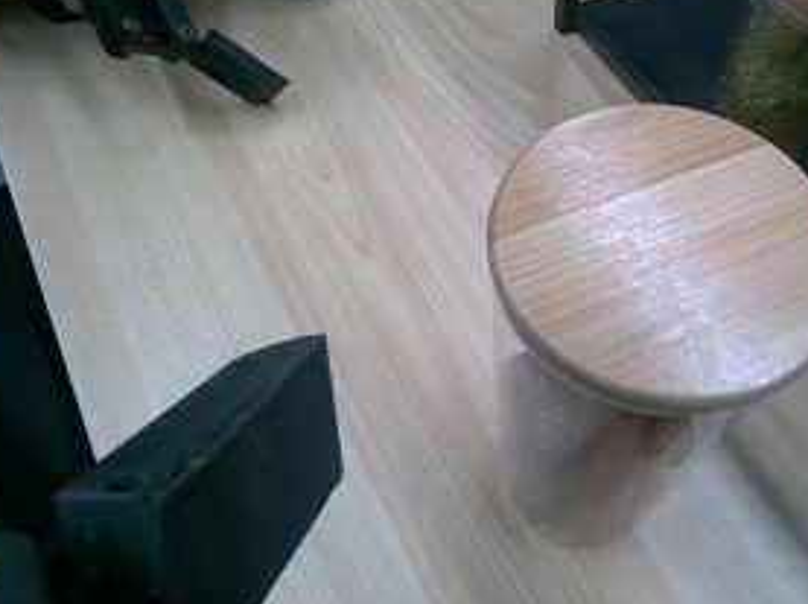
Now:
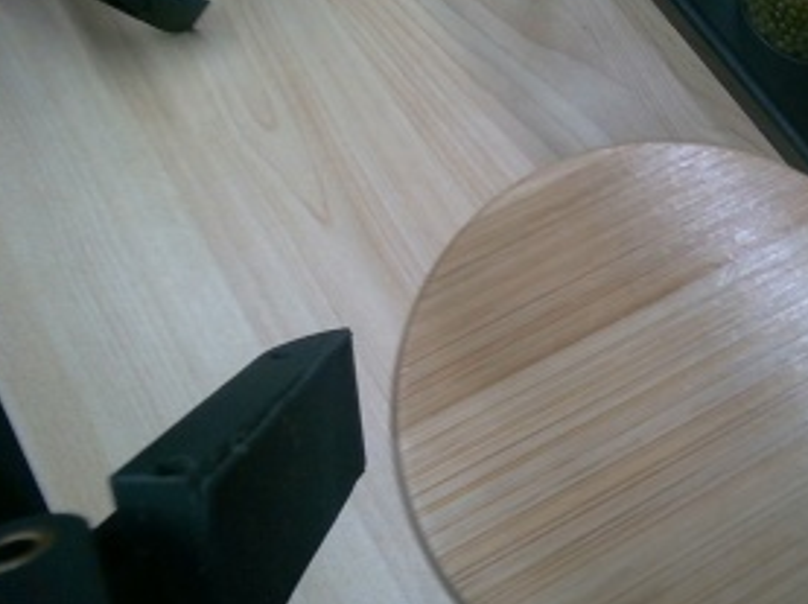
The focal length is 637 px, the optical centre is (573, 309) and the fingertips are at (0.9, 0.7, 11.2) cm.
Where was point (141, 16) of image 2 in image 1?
[235, 88]
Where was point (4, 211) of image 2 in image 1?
[95, 230]
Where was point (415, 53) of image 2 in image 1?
[448, 131]
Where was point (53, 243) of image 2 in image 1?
[134, 257]
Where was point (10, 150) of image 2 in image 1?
[107, 183]
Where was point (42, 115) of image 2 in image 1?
[138, 159]
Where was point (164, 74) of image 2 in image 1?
[242, 134]
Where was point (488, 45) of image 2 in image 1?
[507, 128]
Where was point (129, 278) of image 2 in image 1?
[194, 287]
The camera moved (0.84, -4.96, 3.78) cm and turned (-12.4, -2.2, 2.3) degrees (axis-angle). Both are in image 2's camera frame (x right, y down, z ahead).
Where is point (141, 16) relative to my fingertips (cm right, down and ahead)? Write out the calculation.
Match in image 1: (235, 88)
Lens distortion: small
Corrected for the turn = (235, 88) rotated by (12.4, 2.2, -2.3) degrees = (221, -60)
Disparity in x = 221 − 141 = 80 px
Pixels from centre = 221 − 573 = -352 px
Depth = (focal length × move right − pixels from centre × move ahead) / disparity = (637 × 0.84 − (-352) × 3.78) / 80 = (535.08 − (-1330.56)) / 80 = 1865.64 / 80 = 23.3 cm
Right of the camera ≈ -16.0 cm
Down from the camera ≈ -10.8 cm
Offset = (right, down, depth) − fingertips = (-16.0, -10.8, 23.3) − (0.9, 0.7, 11.2) = (-16.9, -11.5, 12.1) cm
Between the fingers? no
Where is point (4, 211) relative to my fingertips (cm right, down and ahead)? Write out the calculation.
Match in image 1: (95, 230)
Lens distortion: small
Corrected for the turn = (95, 230) rotated by (12.4, 2.2, -2.3) degrees = (105, 108)
Disparity in y = 108 − 211 = -103 px
Pixels from centre = 108 − 309 = -201 px
Depth = (focal length × move down − pixels from centre × move ahead) / disparity = (637 × (-4.96) − (-201) × 3.78) / (-103) = (-3159.52 − (-759.78)) / (-103) = -2399.74 / (-103) = 23.3 cm
Right of the camera ≈ -21.0 cm
Down from the camera ≈ -3.6 cm
Offset = (right, down, depth) − fingertips = (-21.0, -3.6, 23.3) − (0.9, 0.7, 11.2) = (-21.9, -4.3, 12.1) cm
Between the fingers? no
